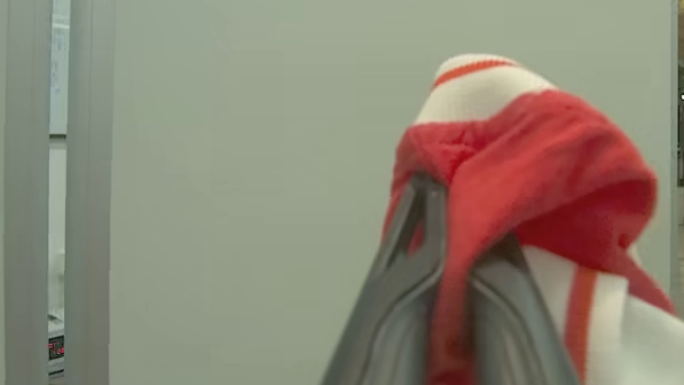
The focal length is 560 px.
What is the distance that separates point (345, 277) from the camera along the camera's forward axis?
0.710 metres

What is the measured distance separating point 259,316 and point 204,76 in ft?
0.874

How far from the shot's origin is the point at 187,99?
0.590 m

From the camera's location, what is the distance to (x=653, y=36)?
1005mm

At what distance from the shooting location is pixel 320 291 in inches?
27.25

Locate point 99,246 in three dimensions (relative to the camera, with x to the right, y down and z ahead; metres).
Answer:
(-0.219, 0.049, 0.553)

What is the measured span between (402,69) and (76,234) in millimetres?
421

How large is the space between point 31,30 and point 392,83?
1.295ft

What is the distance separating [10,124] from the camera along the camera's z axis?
0.510m

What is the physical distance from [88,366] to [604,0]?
0.976 metres

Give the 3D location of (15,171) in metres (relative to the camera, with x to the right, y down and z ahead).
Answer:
(-0.273, -0.019, 0.514)

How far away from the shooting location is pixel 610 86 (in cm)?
97.6

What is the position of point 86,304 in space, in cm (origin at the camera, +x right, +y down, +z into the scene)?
(-22.7, 10.0, 55.0)

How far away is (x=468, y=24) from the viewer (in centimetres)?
79.5

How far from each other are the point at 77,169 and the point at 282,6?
272mm

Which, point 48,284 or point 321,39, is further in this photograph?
point 321,39

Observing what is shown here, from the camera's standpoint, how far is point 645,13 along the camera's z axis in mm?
1013

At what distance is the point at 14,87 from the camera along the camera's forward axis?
0.510 m

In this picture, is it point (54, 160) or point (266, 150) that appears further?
point (266, 150)

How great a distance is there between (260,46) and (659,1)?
851 mm

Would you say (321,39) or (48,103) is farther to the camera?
(321,39)
